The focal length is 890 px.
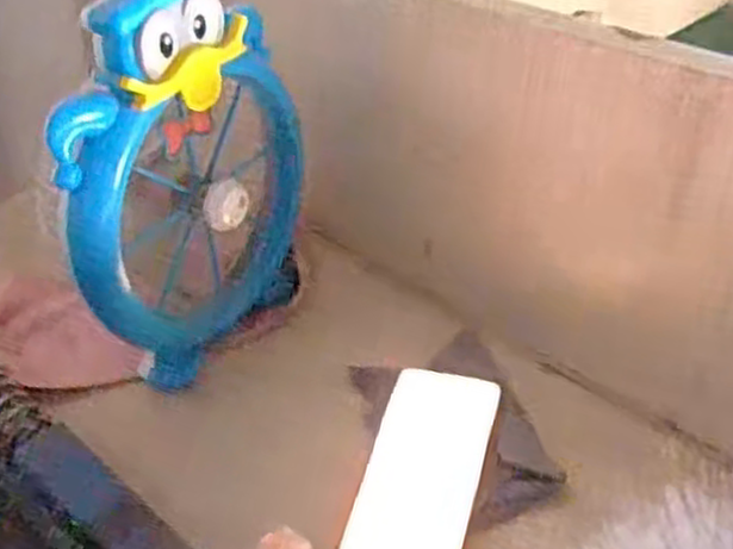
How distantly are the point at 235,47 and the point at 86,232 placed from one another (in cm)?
16.6

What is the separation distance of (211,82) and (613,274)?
0.303 meters

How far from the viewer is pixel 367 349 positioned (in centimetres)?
74.8

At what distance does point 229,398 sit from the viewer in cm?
71.8

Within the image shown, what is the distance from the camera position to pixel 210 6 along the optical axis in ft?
1.922

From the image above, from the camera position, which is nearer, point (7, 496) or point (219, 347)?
point (7, 496)

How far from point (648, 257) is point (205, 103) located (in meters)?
0.311

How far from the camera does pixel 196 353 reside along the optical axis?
0.714 meters

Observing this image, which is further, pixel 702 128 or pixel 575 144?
pixel 575 144

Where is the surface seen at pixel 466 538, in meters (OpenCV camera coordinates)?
(0.060, 0.165, 0.578)

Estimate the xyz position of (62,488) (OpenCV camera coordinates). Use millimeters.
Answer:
(-160, 113, 457)

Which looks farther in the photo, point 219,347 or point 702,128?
point 219,347

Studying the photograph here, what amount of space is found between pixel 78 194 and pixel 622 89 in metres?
0.354

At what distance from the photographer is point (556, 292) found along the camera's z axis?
670 millimetres

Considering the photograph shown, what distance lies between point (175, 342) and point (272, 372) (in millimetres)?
90

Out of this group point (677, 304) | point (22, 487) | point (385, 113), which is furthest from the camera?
point (385, 113)

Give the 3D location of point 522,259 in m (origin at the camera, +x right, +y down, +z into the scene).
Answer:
(0.113, -0.012, 0.683)

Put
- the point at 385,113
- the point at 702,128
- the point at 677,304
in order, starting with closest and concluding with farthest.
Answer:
the point at 702,128
the point at 677,304
the point at 385,113

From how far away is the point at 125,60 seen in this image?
1.784 ft

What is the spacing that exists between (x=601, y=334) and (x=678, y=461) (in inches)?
5.36

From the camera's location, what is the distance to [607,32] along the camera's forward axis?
0.568m

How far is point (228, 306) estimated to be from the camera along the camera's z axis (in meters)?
0.727

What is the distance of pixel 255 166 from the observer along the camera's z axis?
2.362 ft
